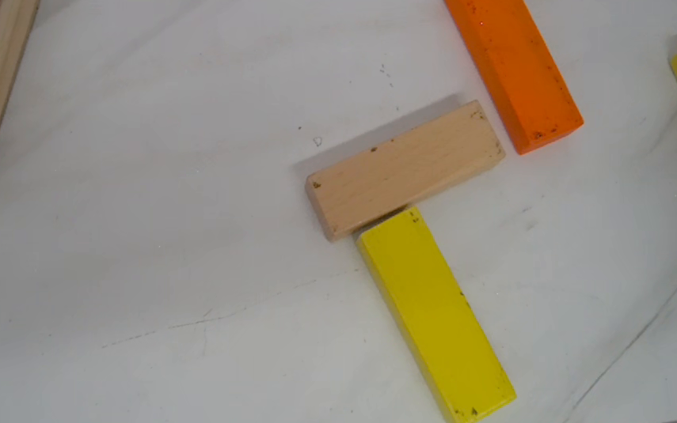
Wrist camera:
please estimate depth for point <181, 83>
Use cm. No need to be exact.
26 centimeters

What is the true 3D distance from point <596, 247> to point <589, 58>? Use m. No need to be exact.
0.09 meters

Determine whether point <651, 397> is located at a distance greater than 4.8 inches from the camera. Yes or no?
Yes

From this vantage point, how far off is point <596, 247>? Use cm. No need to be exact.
27 centimeters

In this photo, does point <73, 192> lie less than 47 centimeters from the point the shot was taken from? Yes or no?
Yes

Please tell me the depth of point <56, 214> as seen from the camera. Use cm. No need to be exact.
24 centimeters

